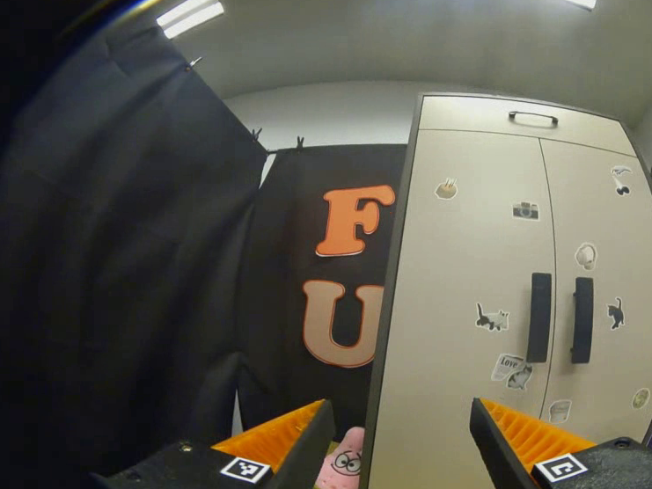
> What is the depth separation between the point at (267, 449) and the pink toy located at (343, 475), the farther of the two in cm?
30.0 cm
> Give me the range from the camera to the cabinet located at (517, 297). (Unit: cm)
32.6 cm
> what's the gap in depth from the point at (504, 175) to the point at (163, 254)
(Unit: cm)
31.0 cm
